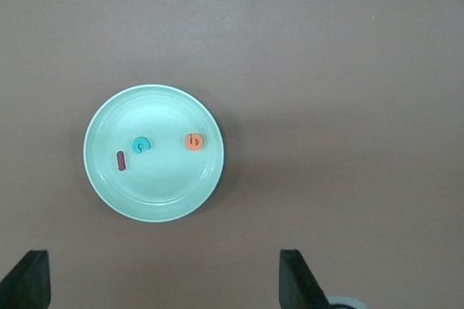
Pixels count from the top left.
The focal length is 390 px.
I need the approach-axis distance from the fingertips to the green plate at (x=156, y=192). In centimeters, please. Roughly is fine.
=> 40 centimeters
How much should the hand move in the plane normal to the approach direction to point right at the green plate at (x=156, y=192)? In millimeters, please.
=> 40 millimeters to the left, 94 millimeters down
